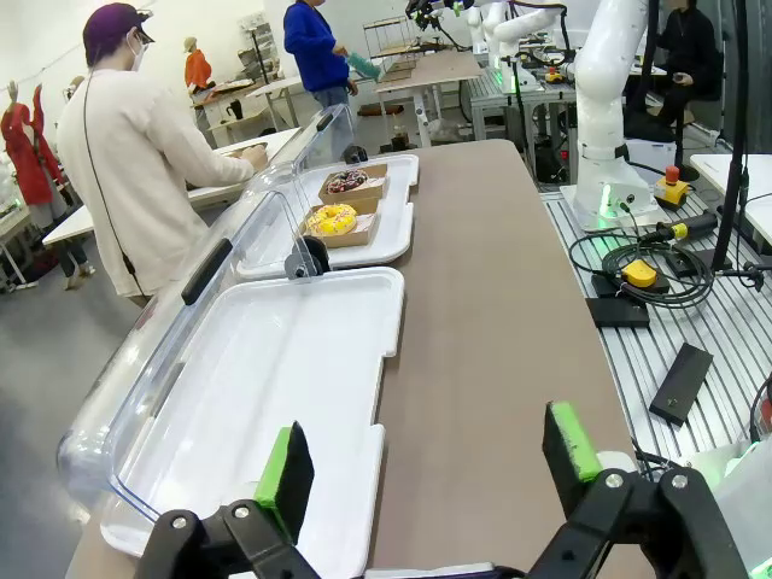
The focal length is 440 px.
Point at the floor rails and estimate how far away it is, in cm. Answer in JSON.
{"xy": [630, 369], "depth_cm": 59.8}
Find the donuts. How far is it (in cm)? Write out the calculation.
Position in the image: (329, 218)
Edge pixels: (306, 225), (357, 216)
Apparent span = √((357 − 306)² + (225 − 216)²) = 52 px
True span ≈ 9.5 cm
Distance from the camera = focal length × true span ÷ apparent span = 440 × 9.5 ÷ 52 = 80.4 cm
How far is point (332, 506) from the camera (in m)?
0.374
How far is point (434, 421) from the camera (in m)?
0.440
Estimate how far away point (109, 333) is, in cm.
245.5
